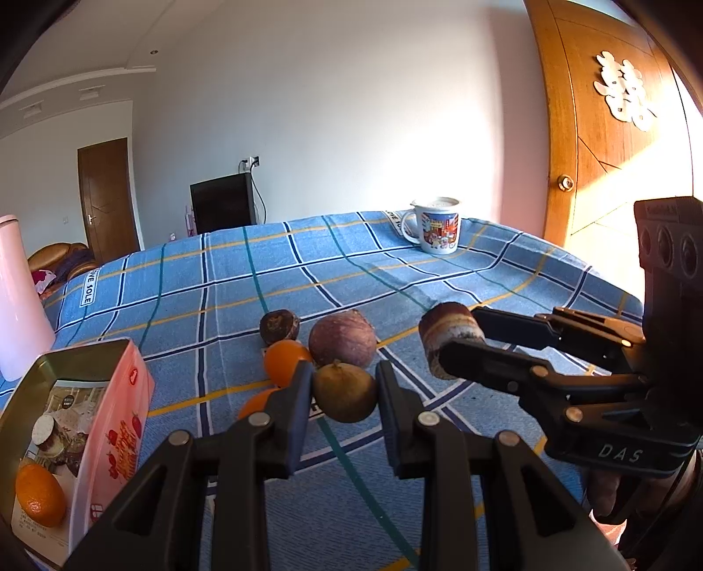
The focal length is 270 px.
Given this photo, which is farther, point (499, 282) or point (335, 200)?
point (335, 200)

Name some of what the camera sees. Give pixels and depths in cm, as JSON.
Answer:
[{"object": "round brownish-green fruit", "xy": [345, 391], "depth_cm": 10.4}]

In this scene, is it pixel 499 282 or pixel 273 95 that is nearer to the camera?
pixel 499 282

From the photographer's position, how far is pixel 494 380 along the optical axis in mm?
99

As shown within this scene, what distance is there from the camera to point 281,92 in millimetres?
1256

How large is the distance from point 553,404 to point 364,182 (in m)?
1.382

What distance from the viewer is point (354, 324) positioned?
18.9 centimetres

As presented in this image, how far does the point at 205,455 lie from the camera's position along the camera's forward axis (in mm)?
62

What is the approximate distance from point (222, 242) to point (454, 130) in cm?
109.3

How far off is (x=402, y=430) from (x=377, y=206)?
1.350 meters

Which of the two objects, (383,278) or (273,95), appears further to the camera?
(273,95)

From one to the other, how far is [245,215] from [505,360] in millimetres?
1724

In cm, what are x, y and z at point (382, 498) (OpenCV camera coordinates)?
(2.0, 10.4, 11.2)

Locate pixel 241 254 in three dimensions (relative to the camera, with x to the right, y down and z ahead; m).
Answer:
(-0.169, -0.076, 0.418)

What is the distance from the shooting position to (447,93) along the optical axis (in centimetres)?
86.8

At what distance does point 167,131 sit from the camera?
2.014 m

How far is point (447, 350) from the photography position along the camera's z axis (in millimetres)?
119

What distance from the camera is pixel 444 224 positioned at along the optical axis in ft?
1.460
